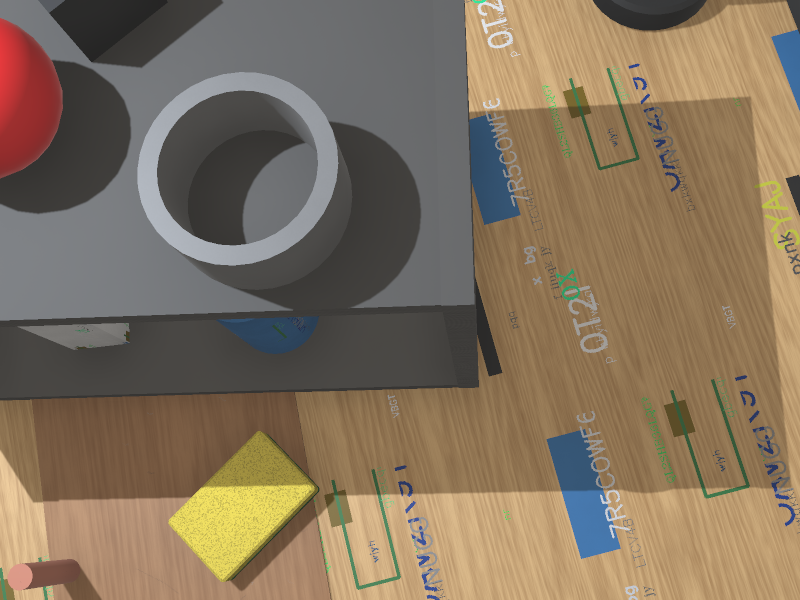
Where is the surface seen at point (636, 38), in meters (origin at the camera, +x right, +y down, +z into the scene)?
(0.202, -0.223, 0.827)

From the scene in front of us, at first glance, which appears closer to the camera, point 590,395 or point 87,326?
point 87,326

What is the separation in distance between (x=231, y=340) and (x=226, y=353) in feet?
0.037

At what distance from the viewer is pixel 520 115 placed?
82.1cm

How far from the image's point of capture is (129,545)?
767 millimetres

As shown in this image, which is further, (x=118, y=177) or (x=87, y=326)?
(x=87, y=326)

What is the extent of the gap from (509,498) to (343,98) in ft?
1.234

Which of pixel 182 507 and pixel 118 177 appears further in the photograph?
pixel 182 507

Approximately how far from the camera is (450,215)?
1.590 feet

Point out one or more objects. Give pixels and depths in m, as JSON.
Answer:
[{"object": "sponge", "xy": [243, 506], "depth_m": 0.740}]

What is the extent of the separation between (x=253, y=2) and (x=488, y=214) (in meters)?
0.333

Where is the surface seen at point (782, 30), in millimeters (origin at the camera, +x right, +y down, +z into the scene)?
(323, -227, 817)

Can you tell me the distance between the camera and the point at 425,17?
510 mm

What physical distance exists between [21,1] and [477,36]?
0.417m

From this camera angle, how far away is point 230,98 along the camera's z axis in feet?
1.525

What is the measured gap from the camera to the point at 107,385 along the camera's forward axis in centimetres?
78.3

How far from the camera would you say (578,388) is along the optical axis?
0.766 meters

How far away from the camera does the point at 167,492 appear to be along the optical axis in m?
0.774
